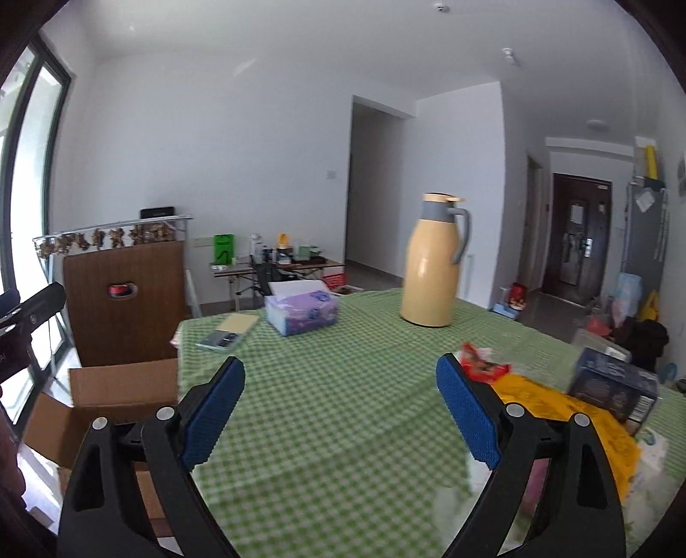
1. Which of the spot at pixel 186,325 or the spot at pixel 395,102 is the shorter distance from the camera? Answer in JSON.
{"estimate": "spot at pixel 186,325"}
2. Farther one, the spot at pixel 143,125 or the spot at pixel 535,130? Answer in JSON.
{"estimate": "spot at pixel 535,130"}
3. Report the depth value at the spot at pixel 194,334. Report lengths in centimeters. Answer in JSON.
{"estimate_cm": 49}
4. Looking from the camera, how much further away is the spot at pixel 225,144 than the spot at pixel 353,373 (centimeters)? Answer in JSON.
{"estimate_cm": 164}
